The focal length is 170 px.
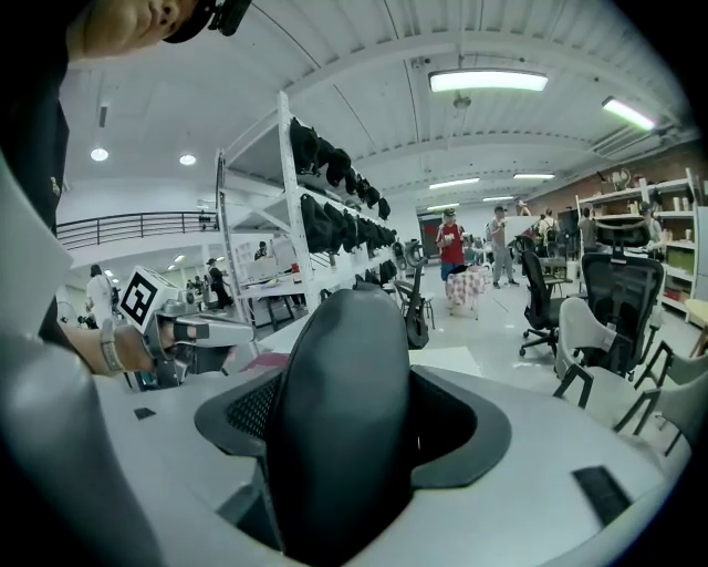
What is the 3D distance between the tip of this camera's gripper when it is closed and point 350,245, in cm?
95.2

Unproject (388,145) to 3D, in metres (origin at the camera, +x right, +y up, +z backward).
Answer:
(0.616, 2.331, -2.311)

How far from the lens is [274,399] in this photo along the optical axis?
0.284 ft

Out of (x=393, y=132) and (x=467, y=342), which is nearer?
(x=467, y=342)

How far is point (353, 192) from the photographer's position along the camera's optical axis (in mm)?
1136

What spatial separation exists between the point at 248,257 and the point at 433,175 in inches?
212.04

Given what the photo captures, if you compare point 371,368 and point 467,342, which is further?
point 467,342

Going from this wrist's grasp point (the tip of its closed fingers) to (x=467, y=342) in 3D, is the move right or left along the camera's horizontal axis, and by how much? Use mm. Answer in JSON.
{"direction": "right", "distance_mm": 1297}

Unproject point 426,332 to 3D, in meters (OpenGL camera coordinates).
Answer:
(0.577, -0.381, -1.210)

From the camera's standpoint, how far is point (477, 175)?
10.737 feet

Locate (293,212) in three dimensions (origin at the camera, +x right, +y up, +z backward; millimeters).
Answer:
(-235, 288, -620)

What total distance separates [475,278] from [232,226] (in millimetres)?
2516

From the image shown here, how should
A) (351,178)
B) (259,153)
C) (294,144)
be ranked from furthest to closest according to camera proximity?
1. (351,178)
2. (259,153)
3. (294,144)

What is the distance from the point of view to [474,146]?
2145mm

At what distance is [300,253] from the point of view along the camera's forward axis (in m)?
0.650

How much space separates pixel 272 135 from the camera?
2.171ft

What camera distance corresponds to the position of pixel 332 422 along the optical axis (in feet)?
0.244

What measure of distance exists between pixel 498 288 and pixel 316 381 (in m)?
4.099

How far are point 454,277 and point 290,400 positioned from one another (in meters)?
2.426

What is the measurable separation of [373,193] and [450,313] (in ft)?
6.762

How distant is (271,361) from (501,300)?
330.8 centimetres

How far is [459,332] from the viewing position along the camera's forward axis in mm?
1815

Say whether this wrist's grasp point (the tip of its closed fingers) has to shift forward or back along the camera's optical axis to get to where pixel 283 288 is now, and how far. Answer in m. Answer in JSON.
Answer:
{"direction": "forward", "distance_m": 0.698}

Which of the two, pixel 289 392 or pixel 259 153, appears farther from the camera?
pixel 259 153

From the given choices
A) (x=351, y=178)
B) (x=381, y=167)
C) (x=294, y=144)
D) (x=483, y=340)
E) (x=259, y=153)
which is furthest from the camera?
(x=381, y=167)

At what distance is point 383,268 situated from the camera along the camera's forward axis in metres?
1.669

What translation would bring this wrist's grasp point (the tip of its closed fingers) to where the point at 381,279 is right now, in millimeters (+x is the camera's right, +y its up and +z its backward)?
(292, 95, -1530)
